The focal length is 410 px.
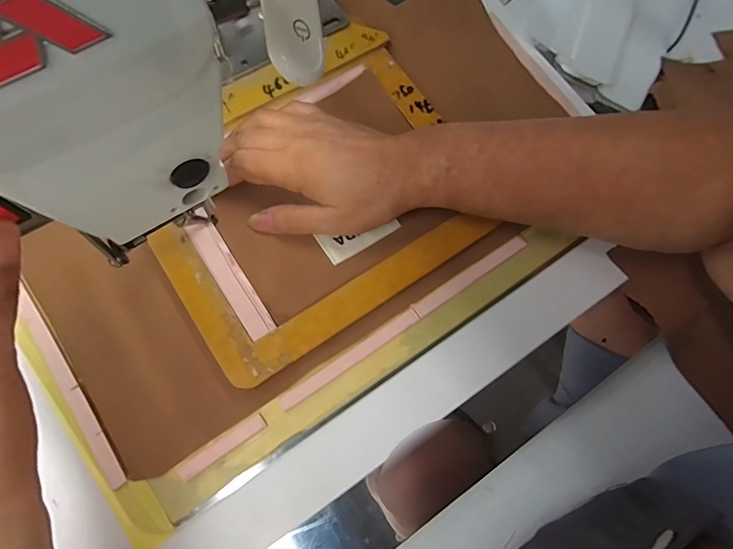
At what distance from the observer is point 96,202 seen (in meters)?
0.172

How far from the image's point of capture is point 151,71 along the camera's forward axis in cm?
13.0

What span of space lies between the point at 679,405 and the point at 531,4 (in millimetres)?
353

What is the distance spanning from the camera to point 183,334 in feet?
0.913

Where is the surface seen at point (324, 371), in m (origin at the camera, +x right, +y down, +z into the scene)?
(-0.028, 0.064, 0.272)

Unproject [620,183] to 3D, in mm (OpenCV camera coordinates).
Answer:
(148, -53, 240)

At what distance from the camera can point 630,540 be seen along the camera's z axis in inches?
8.25

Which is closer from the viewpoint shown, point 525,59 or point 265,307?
point 265,307

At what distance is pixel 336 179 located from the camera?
0.268 metres

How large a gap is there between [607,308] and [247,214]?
0.306 m

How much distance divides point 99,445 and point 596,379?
1.315 feet

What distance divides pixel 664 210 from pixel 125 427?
0.351m

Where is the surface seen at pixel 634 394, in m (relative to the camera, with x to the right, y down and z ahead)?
(0.195, 0.087, 0.299)

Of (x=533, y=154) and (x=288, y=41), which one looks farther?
(x=533, y=154)

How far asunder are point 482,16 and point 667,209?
0.797 ft

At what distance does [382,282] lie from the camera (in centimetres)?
29.0

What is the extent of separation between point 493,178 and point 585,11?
22.9 centimetres

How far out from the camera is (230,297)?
28.1 cm

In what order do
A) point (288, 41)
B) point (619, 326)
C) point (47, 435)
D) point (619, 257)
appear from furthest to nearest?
point (619, 326) > point (619, 257) > point (47, 435) > point (288, 41)

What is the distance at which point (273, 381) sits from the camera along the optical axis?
0.269 meters

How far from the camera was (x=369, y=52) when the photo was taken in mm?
344

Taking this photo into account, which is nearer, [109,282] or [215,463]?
[215,463]

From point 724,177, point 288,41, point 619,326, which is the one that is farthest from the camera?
point 619,326
